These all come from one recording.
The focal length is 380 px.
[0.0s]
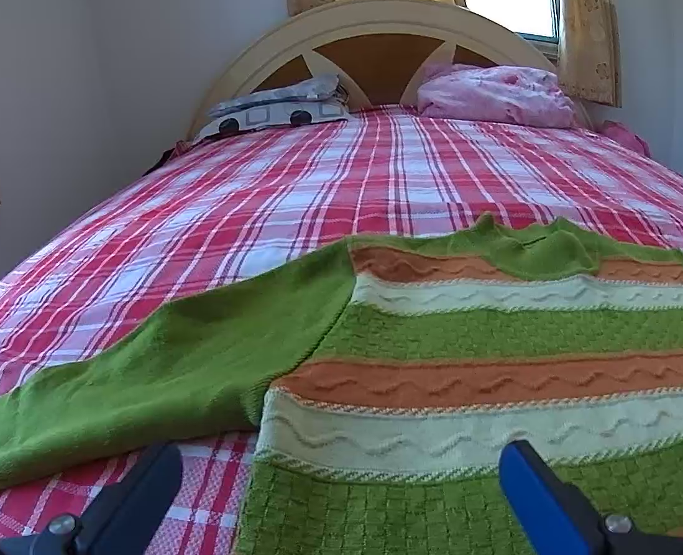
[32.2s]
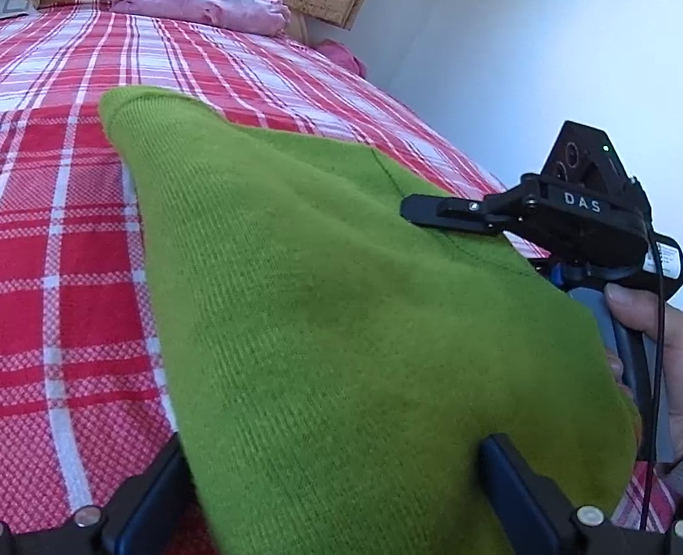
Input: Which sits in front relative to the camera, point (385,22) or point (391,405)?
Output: Point (391,405) sits closer.
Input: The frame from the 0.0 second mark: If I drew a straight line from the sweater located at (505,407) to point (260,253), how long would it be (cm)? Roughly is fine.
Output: The distance is about 26 centimeters.
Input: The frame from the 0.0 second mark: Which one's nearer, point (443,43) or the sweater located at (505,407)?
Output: Going with the sweater located at (505,407).
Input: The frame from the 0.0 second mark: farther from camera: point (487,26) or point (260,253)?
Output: Point (487,26) sits farther back.
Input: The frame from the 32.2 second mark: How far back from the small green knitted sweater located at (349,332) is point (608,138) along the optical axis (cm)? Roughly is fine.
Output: 9 centimeters farther.
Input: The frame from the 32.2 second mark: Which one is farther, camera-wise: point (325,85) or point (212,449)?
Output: Point (325,85) is further away.
